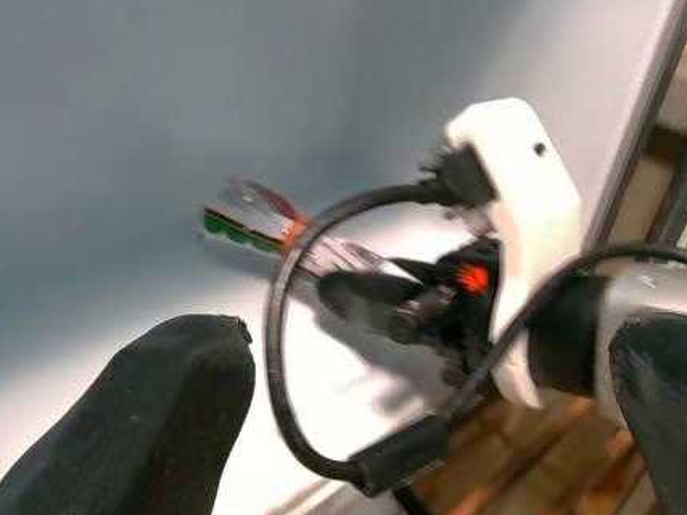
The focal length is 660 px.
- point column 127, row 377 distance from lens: 75mm
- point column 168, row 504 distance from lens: 71mm
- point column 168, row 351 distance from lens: 80mm
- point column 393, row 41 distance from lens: 409mm
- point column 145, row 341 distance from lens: 83mm
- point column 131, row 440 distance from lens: 66mm
